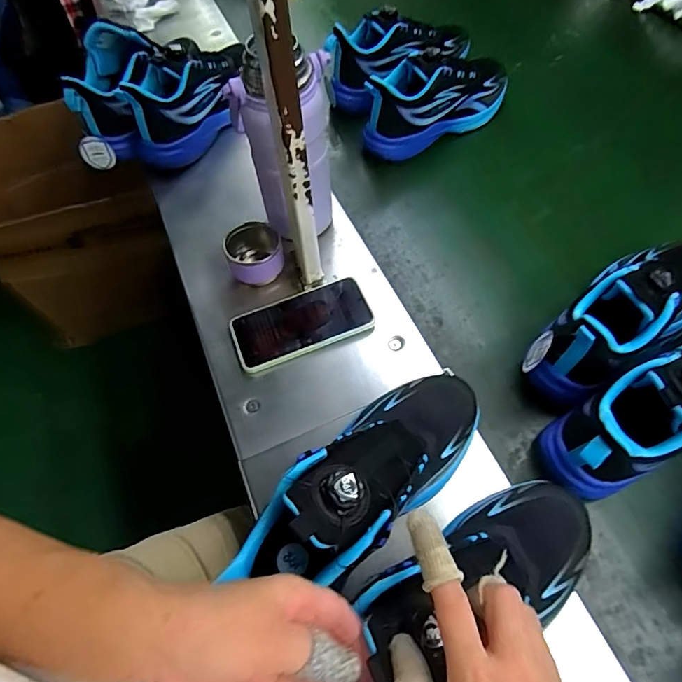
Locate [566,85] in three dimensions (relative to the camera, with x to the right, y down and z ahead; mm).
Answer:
(458, -520, 918)

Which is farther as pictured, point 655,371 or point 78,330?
point 78,330

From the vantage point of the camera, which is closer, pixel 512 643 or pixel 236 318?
pixel 512 643

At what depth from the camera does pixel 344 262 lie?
1.930ft

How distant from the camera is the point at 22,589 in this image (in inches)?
9.39

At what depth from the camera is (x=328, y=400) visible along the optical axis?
49.4cm

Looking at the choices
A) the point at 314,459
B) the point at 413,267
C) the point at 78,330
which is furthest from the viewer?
the point at 78,330

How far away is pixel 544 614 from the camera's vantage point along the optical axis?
1.152 ft

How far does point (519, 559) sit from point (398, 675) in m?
0.141

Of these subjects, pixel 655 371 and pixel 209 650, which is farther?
pixel 655 371

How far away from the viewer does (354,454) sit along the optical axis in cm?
35.8

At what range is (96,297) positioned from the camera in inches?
49.40

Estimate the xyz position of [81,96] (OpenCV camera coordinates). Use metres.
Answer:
(-0.350, -0.330, 0.608)

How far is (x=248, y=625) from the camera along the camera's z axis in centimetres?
23.3

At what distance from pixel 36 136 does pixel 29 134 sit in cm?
1.5

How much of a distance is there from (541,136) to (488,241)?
0.282 meters

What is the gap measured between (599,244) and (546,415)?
276 mm

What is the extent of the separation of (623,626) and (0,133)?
1476 millimetres

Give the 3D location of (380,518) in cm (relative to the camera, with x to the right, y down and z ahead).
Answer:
(2.8, 12.7, 32.7)

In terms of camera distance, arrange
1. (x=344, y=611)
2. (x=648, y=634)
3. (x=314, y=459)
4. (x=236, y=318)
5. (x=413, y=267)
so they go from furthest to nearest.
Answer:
(x=413, y=267)
(x=236, y=318)
(x=648, y=634)
(x=314, y=459)
(x=344, y=611)

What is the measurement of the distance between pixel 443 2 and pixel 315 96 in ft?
3.128

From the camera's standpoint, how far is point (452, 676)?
23.5 cm

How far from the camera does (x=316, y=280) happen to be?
57.2 cm
